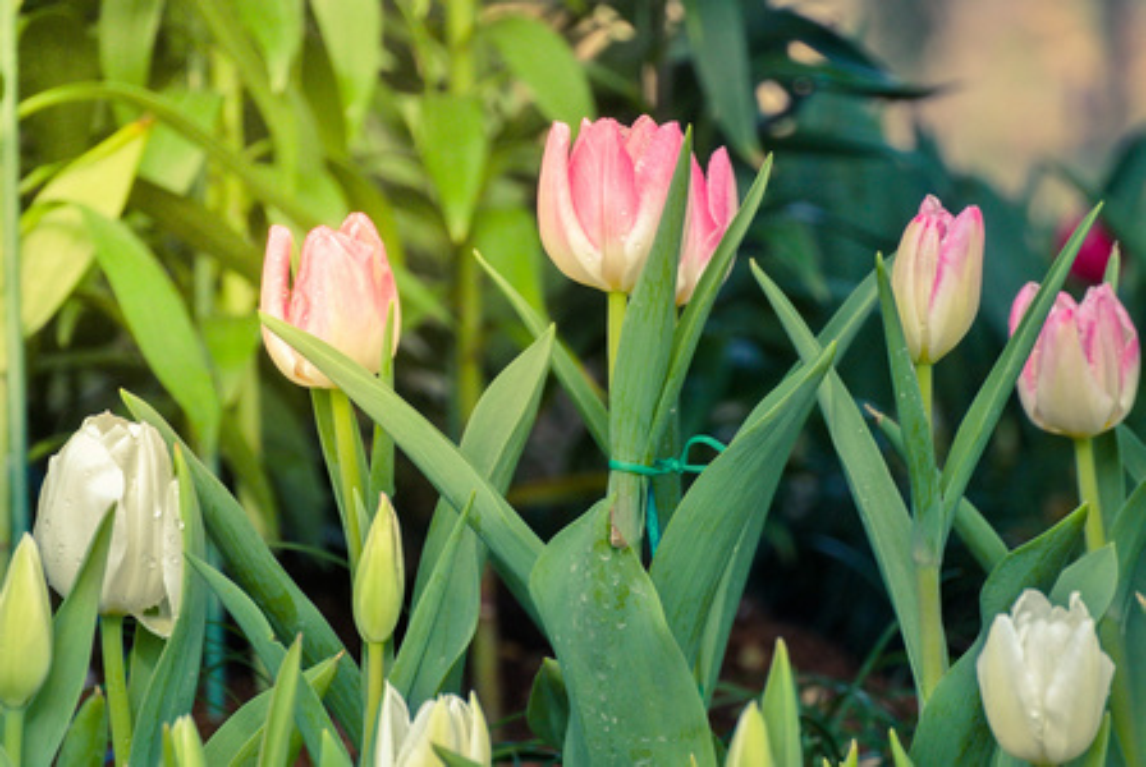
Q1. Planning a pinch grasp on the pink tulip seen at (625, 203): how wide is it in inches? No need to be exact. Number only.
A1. 2

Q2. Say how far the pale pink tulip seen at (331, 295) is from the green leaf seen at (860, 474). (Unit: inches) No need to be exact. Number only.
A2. 7

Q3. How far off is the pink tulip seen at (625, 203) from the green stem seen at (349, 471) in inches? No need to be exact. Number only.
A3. 5

